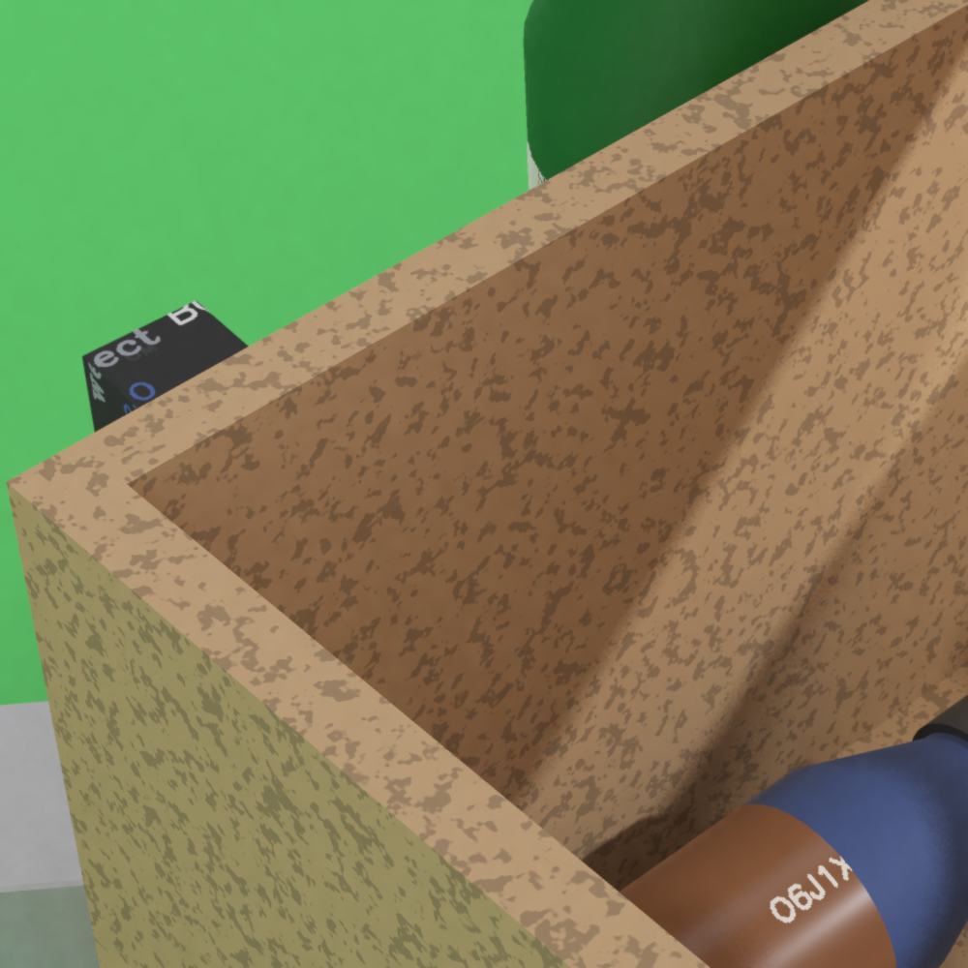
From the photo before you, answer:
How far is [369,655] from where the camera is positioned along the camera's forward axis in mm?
520

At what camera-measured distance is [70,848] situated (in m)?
0.574

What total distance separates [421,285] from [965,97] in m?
0.118

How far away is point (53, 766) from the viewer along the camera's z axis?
0.589 m

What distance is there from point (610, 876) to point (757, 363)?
11.1cm

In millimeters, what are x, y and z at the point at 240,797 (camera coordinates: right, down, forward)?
(-34, 44, 449)

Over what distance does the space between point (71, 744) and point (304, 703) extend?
0.258ft

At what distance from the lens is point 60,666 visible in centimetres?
48.0

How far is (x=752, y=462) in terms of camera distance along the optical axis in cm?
56.7

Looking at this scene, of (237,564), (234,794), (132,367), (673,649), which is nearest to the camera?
(234,794)

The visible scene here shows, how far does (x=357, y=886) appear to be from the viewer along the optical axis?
1.414ft

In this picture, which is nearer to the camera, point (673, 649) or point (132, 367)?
point (673, 649)

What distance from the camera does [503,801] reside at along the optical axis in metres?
0.411

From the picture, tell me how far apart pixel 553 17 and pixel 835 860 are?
156mm

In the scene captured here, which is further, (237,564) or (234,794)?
(237,564)

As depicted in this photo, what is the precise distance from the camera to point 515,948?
1.314 feet

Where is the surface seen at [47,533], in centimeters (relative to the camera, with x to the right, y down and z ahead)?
(-6.2, 0.7, 45.8)

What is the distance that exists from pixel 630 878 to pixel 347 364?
0.552 feet

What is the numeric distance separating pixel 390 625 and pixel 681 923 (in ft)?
0.261

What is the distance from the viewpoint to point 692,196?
0.516 meters

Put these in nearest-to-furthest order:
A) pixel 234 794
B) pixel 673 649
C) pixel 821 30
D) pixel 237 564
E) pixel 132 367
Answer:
1. pixel 234 794
2. pixel 237 564
3. pixel 821 30
4. pixel 673 649
5. pixel 132 367

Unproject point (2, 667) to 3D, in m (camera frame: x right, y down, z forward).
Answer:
(-0.101, 0.039, 0.675)

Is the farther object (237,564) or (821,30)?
(821,30)
